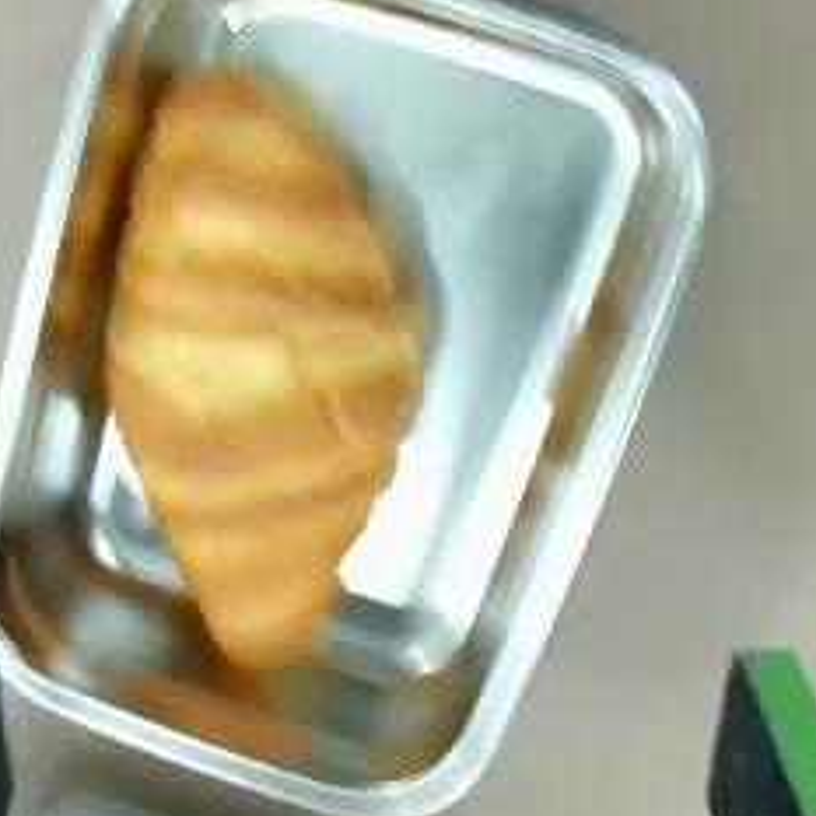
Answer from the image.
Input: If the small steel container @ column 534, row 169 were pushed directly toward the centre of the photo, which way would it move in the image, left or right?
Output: left
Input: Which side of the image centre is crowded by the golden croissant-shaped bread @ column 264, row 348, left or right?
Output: left
